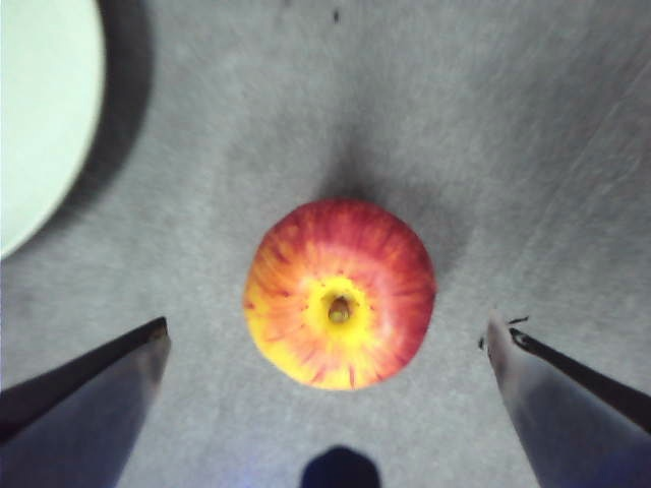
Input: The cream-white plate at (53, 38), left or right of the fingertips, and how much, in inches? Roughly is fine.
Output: Approximately 5 in to the left.
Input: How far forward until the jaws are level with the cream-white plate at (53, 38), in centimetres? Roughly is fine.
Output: Roughly 12 cm ahead of the tips.
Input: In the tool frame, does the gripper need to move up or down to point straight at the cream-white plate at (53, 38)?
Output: It's up in the gripper's frame.
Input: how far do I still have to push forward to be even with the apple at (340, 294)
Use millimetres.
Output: Approximately 24 mm.
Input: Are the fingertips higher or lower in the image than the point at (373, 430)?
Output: In the image, the fingertips appear higher than the point at (373, 430).
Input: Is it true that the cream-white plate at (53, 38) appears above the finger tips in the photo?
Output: Yes.
